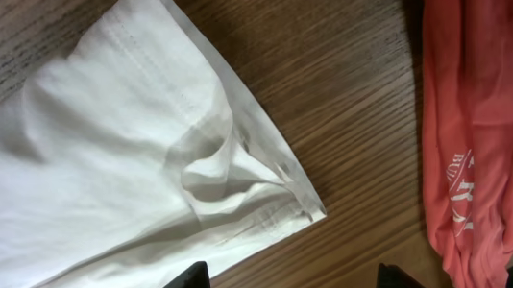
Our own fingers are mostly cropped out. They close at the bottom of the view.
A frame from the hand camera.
[request] Which way must you shift to be aligned with the white fabric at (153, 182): left or right?
[reply] left
[request] Does the TCP fall short of the white fabric after 16 centimetres along its heading? Yes or no?
[reply] No
